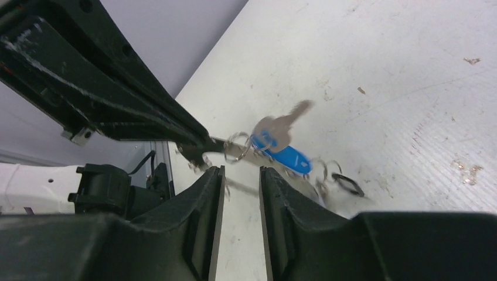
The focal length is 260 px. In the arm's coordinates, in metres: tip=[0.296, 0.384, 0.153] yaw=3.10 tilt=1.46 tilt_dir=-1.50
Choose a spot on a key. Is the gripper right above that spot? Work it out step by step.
Key: pixel (271, 130)
Where the gripper would land: (350, 216)
Error right in the picture: about 0.009 m (measured in the arm's xy plane; from this camera angle, the point appears left of the landing spot)
Error up in the picture: about 0.034 m
Picture right, in the arm's axes = (cos(yaw), sin(yaw)) = (cos(3.10), sin(3.10)) = (-0.999, 0.042)
Picture up, in the arm's axes = (-sin(yaw), cos(yaw)) = (-0.042, -0.999)
Move = error right * picture right + error up * picture up = 0.009 * (-0.999, 0.042) + 0.034 * (-0.042, -0.999) = (-0.010, -0.034) m
Goal = tip + move = (0.296, 0.384) + (-0.010, -0.034) = (0.286, 0.350) m
Distance to move = sqrt((-0.010)^2 + (-0.034)^2) = 0.035 m
Lined up (within 0.02 m)? 0.035 >= 0.02, so no
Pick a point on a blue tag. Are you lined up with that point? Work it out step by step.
Blue tag: pixel (290, 157)
Where the gripper would land: (350, 216)
Error right in the picture: about 0.010 m (measured in the arm's xy plane; from this camera angle, the point appears left of the landing spot)
Error up in the picture: about 0.019 m
Picture right, in the arm's axes = (cos(yaw), sin(yaw)) = (cos(3.10), sin(3.10)) = (-0.999, 0.042)
Picture up, in the arm's axes = (-sin(yaw), cos(yaw)) = (-0.042, -0.999)
Move = error right * picture right + error up * picture up = 0.010 * (-0.999, 0.042) + 0.019 * (-0.042, -0.999) = (-0.011, -0.019) m
Goal = tip + move = (0.296, 0.384) + (-0.011, -0.019) = (0.285, 0.365) m
Distance to move = sqrt((-0.011)^2 + (-0.019)^2) = 0.022 m
Lined up (within 0.02 m)? 0.022 >= 0.02, so no
